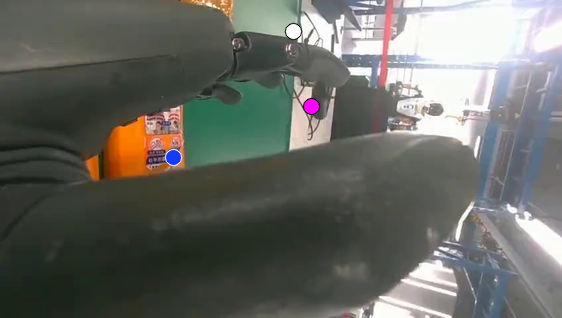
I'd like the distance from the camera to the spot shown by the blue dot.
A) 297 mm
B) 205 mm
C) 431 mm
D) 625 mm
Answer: A)
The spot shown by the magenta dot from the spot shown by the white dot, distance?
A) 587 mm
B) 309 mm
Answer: B)
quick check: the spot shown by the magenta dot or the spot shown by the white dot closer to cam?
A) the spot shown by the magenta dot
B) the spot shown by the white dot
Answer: B)
